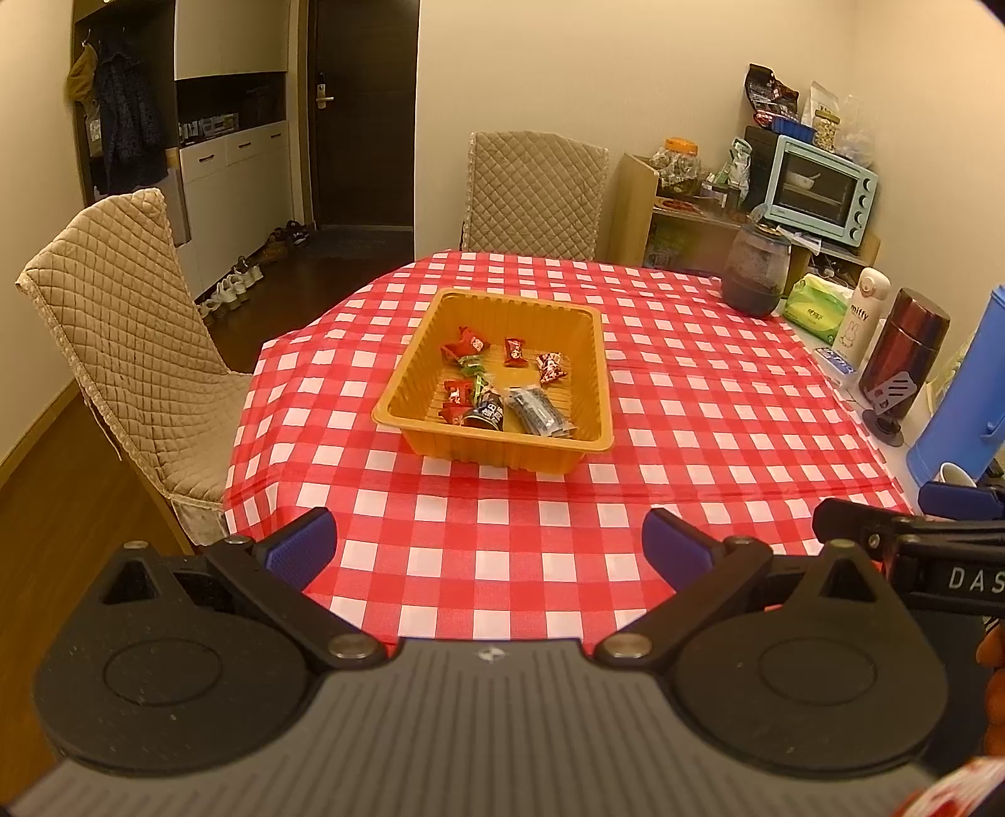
Taking depth into account, what's the distance between the red-and-white checked cloth at <730, 432> and the green packet at <818, 305> in millimetres? Tell me briefly. Looks like 478 millimeters.
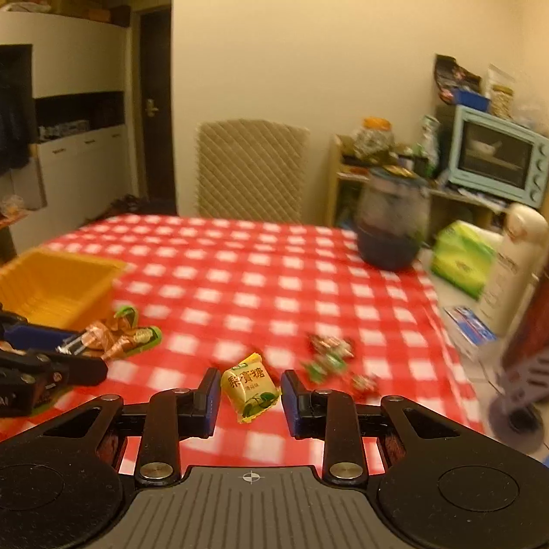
Taking depth into account, what's the distance between the small snack at <247, 383> and the yellow plastic tray at <60, 290> in millimetres? Tell me briefly. Looks like 419 millimeters.
